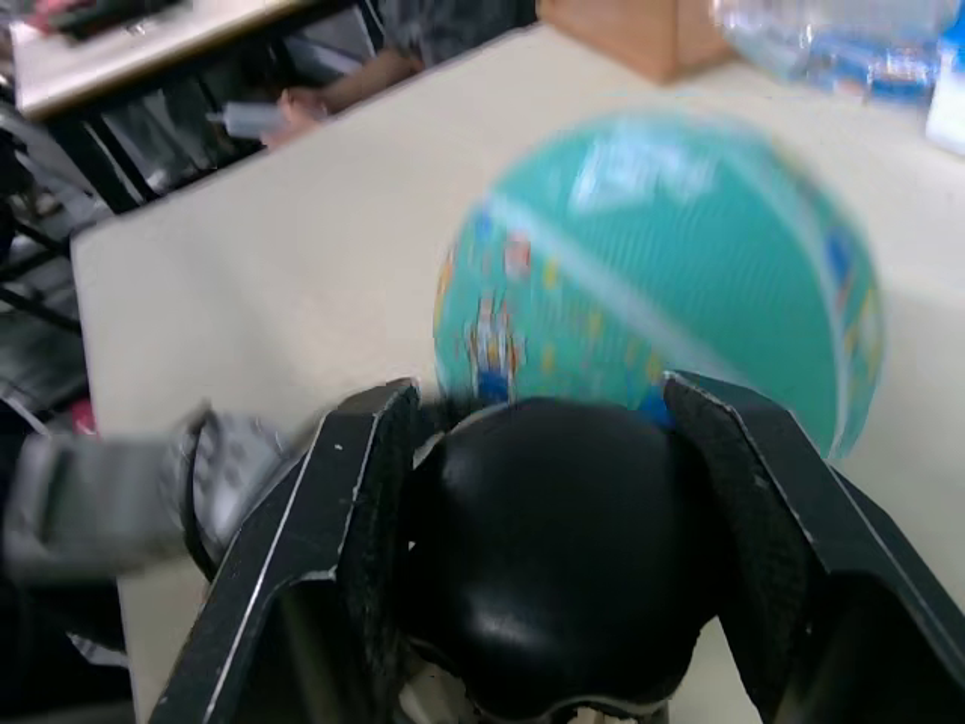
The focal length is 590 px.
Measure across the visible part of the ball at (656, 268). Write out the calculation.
Physical size: about 15.4 cm
Edge pixels: (458, 236), (879, 304)
Size in pixels = sqrt((879 - 458)^2 + (304 - 236)^2) = 426 px
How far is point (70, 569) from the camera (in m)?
0.25
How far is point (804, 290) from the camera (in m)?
0.18
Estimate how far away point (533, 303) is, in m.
0.20
